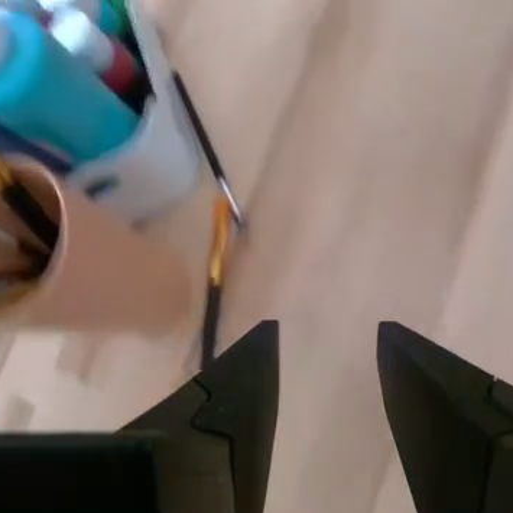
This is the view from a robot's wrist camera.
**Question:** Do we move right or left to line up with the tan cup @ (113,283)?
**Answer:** left

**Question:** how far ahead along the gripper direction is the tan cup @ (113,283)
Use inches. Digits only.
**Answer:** 4.4

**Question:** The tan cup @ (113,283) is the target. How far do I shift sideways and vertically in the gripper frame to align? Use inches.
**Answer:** 3.8 to the left and 1.2 down

